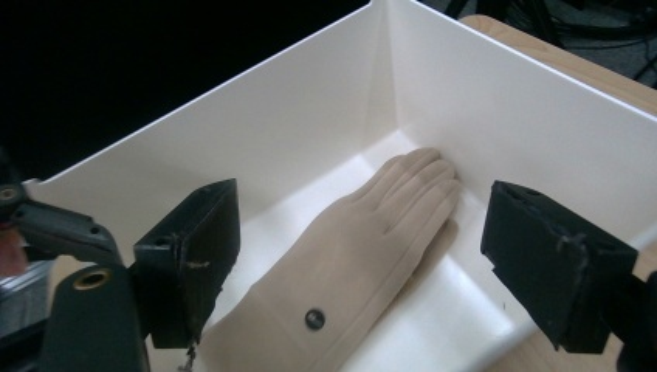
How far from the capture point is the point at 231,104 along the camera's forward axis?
23.7 centimetres

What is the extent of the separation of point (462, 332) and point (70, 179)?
282 mm

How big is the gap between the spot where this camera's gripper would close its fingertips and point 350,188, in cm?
21.2

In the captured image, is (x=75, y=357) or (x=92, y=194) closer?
(x=75, y=357)

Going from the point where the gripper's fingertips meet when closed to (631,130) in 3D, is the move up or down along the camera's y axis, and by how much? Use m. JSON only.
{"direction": "up", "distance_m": 0.029}

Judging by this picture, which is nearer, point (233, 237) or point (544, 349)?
point (233, 237)

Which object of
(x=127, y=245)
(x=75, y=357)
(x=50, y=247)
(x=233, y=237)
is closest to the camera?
(x=75, y=357)

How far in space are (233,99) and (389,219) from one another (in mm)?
144

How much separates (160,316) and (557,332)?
0.081 meters

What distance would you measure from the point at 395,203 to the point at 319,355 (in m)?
0.123

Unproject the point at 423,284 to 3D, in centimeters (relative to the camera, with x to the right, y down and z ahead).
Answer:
(7.4, 7.6, 25.9)

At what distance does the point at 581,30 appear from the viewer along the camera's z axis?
1.171 metres

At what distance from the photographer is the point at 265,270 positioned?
294 millimetres

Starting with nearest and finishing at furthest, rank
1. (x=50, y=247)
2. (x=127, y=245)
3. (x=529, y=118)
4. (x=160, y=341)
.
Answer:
(x=160, y=341), (x=50, y=247), (x=529, y=118), (x=127, y=245)

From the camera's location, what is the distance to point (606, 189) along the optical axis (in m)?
0.164

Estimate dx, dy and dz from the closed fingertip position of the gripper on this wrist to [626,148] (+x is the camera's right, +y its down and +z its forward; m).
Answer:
(0.120, -0.023, 0.032)

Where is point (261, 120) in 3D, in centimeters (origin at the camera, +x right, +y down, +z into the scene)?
(-5.1, -5.0, 25.8)

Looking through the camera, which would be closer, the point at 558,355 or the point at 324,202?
the point at 558,355

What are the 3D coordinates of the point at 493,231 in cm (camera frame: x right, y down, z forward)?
(4.4, 1.2, 8.9)

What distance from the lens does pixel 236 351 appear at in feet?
0.807

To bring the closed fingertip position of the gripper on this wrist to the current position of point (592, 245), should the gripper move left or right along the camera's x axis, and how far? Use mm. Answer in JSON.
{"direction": "right", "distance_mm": 41}

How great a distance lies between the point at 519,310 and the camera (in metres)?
0.235

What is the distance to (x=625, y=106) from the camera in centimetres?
13.7

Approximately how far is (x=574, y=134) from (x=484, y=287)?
13.2cm

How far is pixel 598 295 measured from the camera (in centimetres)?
6.4

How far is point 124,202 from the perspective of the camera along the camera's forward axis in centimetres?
24.3

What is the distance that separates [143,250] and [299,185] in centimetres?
26.8
